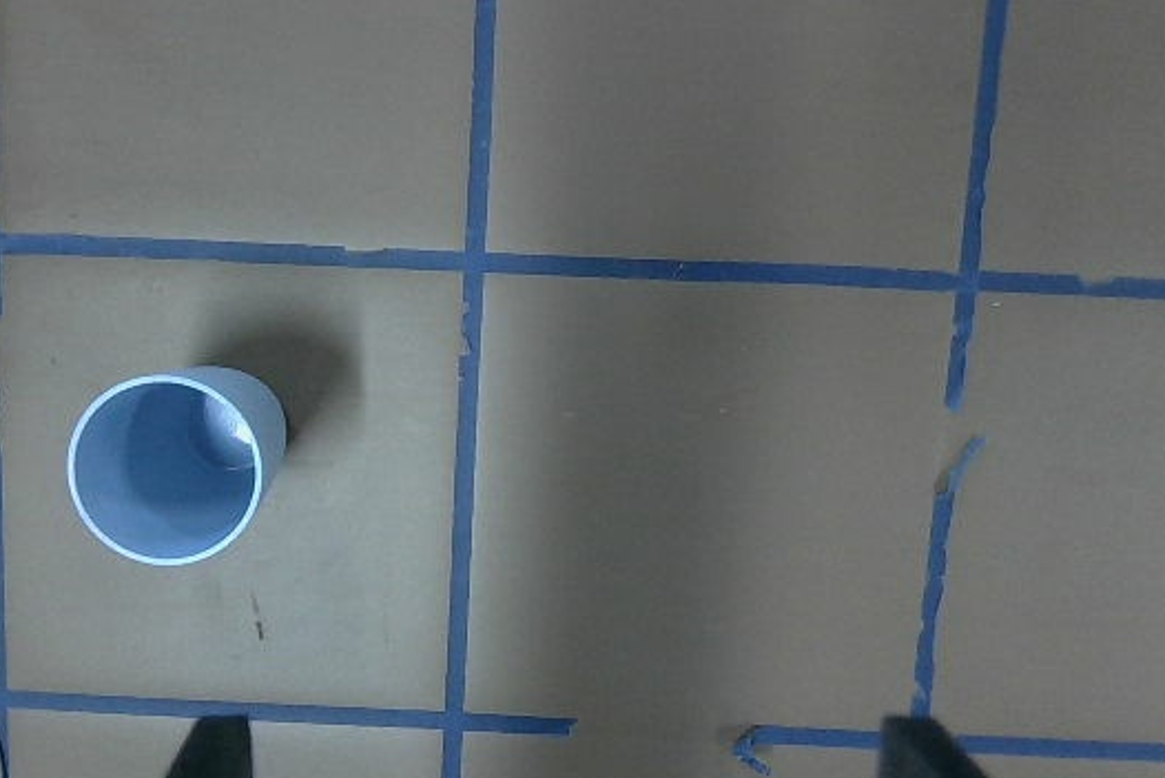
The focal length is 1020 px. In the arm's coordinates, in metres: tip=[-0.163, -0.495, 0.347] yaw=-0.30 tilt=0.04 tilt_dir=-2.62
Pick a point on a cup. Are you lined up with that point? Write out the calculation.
Cup: at (178, 451)
Going straight down, the gripper lands at: (521, 391)
Offset right in the image: about -0.174 m
Offset up in the image: about -0.028 m
Image right, in the arm's axes = (cos(yaw), sin(yaw)) = (cos(-0.30), sin(-0.30)) = (0.955, -0.296)
Image up, in the arm's axes = (-sin(yaw), cos(yaw)) = (0.296, 0.955)
Move = offset right * image right + offset up * image up = -0.174 * (0.955, -0.296) + (-0.028) * (0.296, 0.955) = (-0.174, 0.025) m
Goal = tip + move = (-0.163, -0.495) + (-0.174, 0.025) = (-0.337, -0.470) m
Distance to move = sqrt((-0.174)^2 + 0.025^2) = 0.176 m
Lined up (within 0.02 m)? 0.176 >= 0.02, so no
